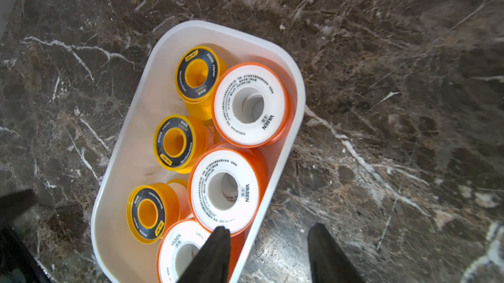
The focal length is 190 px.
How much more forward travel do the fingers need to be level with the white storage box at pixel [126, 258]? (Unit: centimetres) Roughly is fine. 5 cm or so.
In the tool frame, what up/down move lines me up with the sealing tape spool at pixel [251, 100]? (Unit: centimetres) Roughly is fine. Move 3 cm up.
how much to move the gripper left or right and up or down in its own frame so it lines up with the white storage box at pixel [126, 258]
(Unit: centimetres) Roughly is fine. Aligning the claw with the white storage box at pixel [126, 258] in the gripper's own frame takes 14 cm left and 11 cm down.
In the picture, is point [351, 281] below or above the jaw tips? In the picture, point [351, 281] is below the jaw tips.
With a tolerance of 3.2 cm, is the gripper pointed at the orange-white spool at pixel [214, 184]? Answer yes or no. No
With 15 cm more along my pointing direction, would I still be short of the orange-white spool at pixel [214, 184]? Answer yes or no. No
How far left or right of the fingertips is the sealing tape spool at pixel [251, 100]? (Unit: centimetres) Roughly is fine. 2 cm left, roughly.
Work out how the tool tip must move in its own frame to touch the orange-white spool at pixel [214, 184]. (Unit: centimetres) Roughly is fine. Shift 5 cm left, 4 cm down and 8 cm forward.
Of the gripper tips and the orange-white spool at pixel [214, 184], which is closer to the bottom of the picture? The gripper tips are closer to the bottom edge than the orange-white spool at pixel [214, 184].
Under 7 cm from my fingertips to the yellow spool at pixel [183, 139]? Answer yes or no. No
